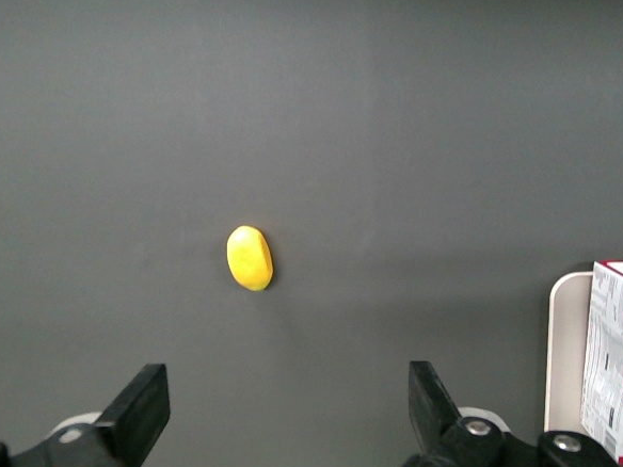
Input: how far away is the point at (413, 191) from the camera in this shot
Roughly is fine.
Output: Roughly 53 cm.
Input: What depth does the camera see the point at (312, 229) at? Roughly is fine.
Output: Roughly 55 cm.
Input: If I'm looking through this camera, how far away is the point at (370, 103)? Roughly is fine.
Output: Roughly 51 cm.
Input: What is the distance between the point at (312, 229) and the point at (370, 103), measured point to point? Roughly is fine.
Output: Roughly 18 cm.
